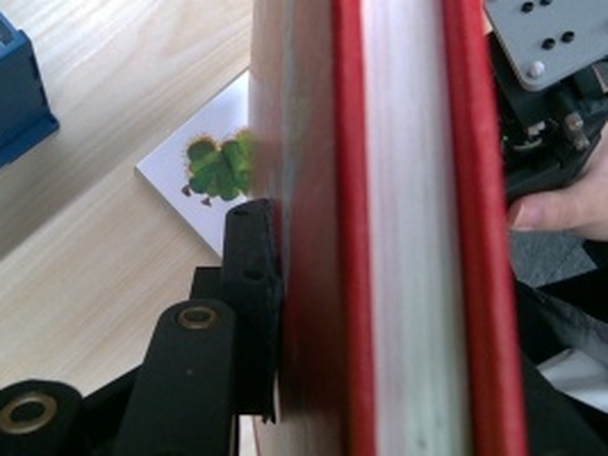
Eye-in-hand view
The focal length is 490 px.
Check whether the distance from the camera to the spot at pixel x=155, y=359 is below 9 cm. yes
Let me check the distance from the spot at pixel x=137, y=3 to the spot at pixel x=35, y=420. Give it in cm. 31.8
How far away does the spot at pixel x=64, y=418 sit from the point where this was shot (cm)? 5.8
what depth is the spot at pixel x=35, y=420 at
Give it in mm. 57
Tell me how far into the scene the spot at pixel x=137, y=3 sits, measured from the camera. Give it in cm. 31.3
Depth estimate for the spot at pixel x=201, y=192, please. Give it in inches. 11.7
